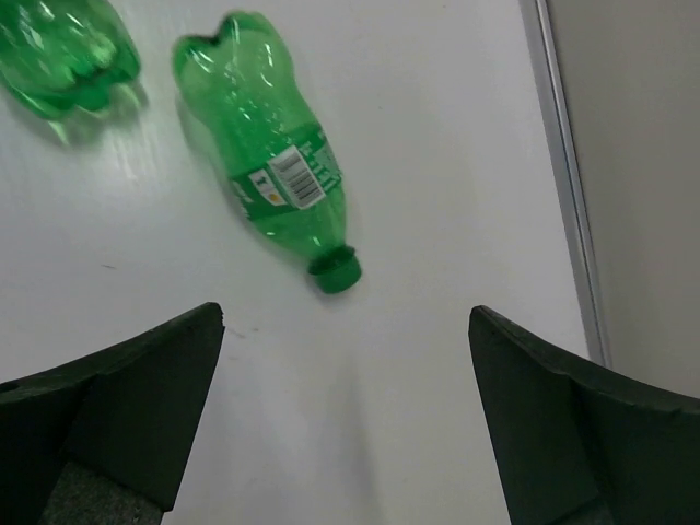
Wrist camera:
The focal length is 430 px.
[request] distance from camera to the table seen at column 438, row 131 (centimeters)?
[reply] 33.1 centimeters
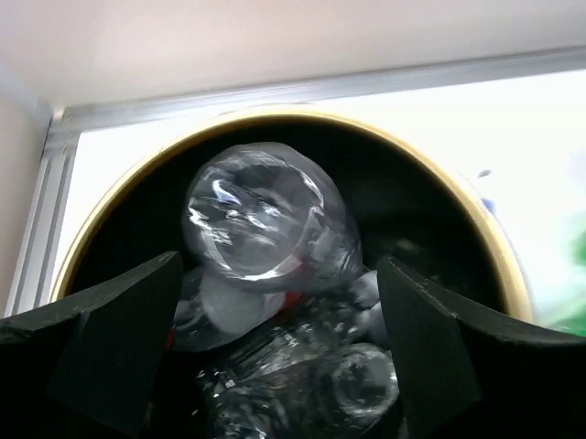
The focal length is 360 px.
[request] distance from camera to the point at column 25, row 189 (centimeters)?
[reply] 53.4 centimeters
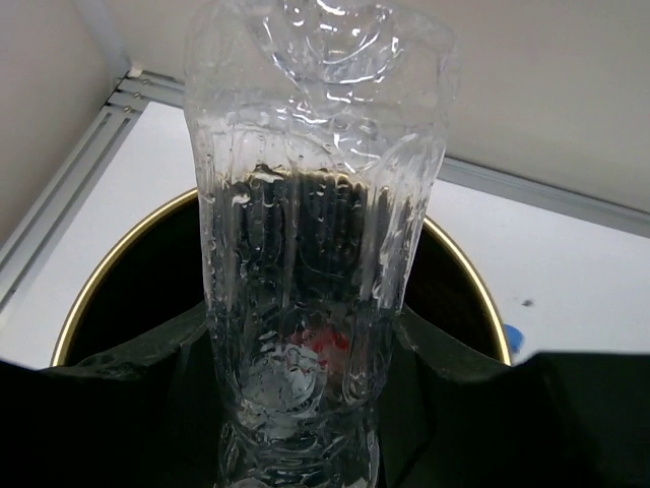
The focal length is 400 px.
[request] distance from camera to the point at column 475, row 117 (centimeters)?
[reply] 51.5 centimeters
